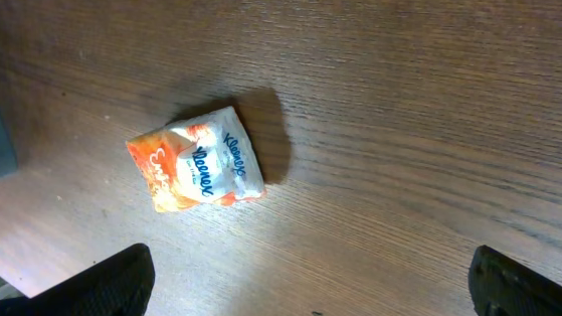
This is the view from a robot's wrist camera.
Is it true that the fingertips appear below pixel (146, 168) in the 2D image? yes
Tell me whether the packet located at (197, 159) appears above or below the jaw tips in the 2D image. above
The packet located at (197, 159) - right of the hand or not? no
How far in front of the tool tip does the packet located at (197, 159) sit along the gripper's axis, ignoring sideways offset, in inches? 3in
